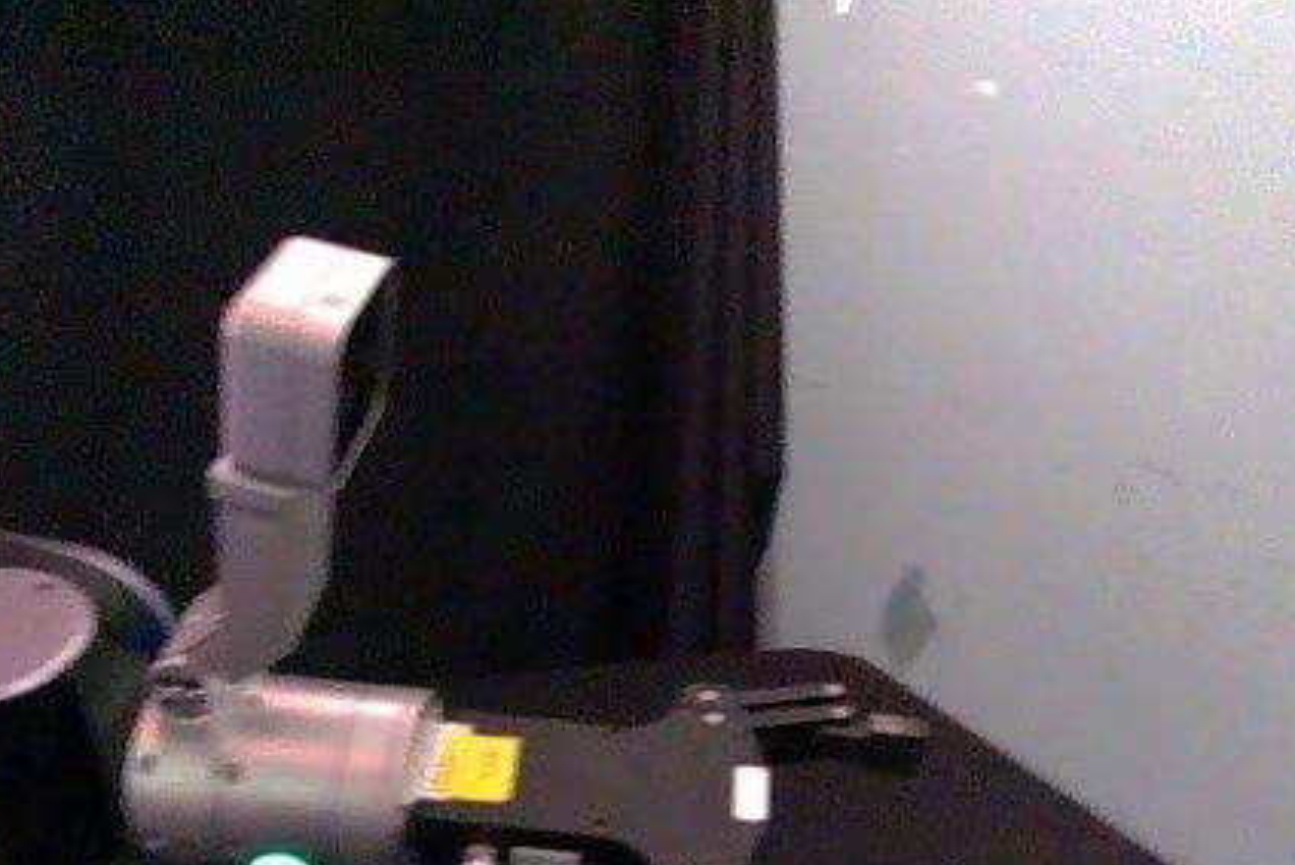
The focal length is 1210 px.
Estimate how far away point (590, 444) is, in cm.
97.2
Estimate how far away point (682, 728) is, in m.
0.358
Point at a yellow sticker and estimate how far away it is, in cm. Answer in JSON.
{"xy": [474, 768], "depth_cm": 33.9}
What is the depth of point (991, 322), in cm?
68.8
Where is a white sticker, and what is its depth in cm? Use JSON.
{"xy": [752, 777], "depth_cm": 34.4}
